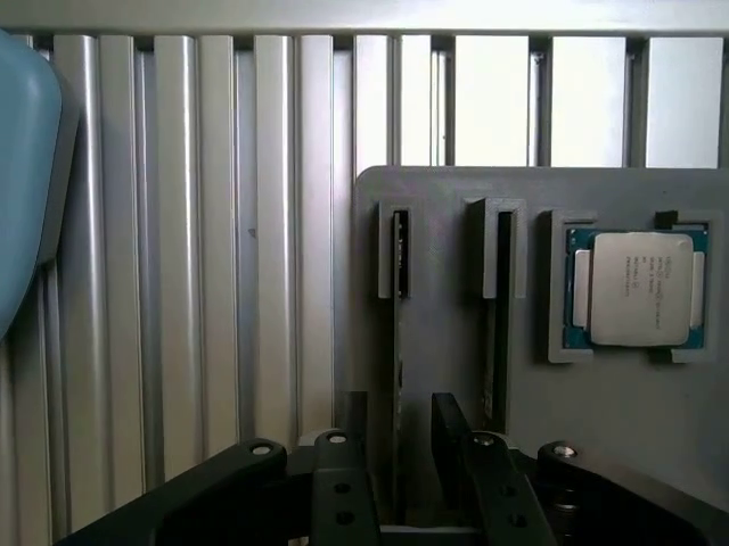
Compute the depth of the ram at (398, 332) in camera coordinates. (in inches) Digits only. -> 6.3
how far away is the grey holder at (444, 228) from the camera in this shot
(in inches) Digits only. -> 7.0
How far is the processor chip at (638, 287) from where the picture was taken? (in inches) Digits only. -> 6.5
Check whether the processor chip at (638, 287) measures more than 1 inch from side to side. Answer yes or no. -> yes
